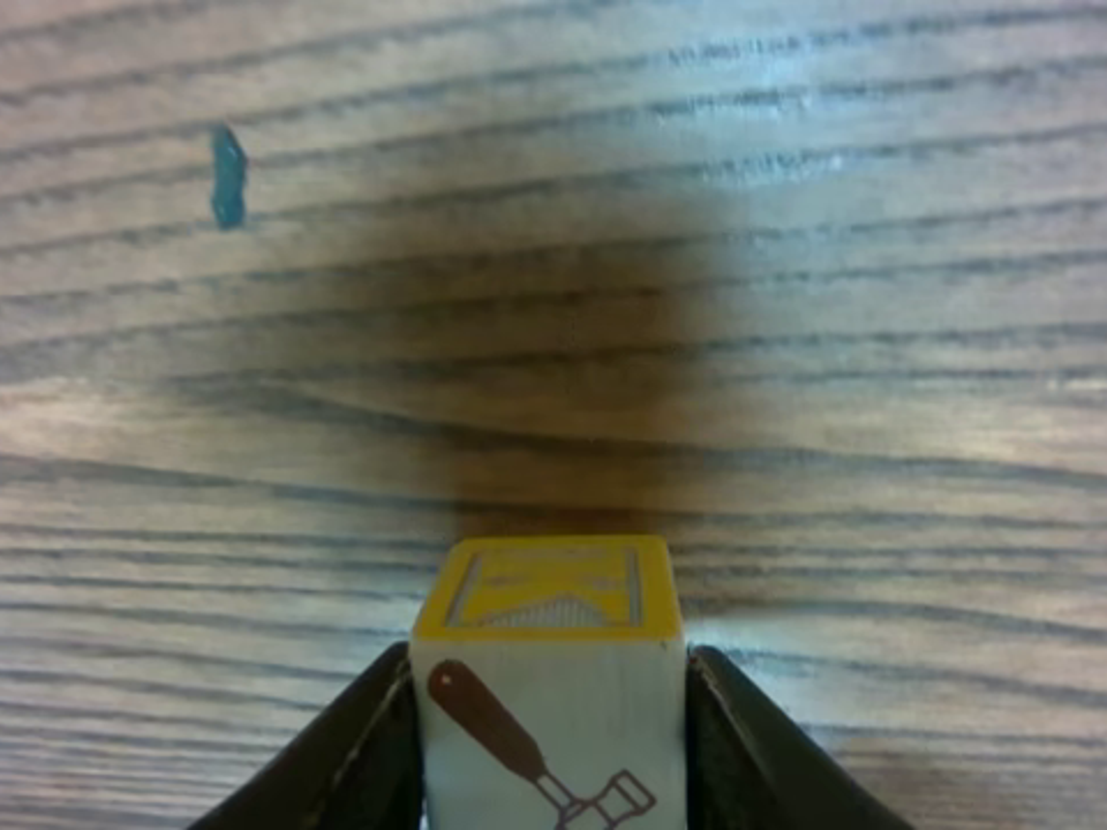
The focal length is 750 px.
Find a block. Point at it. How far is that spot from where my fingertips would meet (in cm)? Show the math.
Where the fingertips would meet: at (547, 687), depth ≈ 9.5 cm
Block: at (547, 635), depth ≈ 7.9 cm
Ahead = object depth - fingertip depth = 7.9 - 9.5 = -1.6 cm
Right of the fingertips ≈ 0.0 cm
Down from the fingertips ≈ -1.1 cm
Straight-line distance = √(ahead² + right² + down²) = √((-1.6)² + 0.0² + (-1.1)²) = 1.9 cm
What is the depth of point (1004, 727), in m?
0.108
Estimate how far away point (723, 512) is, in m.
0.105
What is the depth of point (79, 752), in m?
0.122
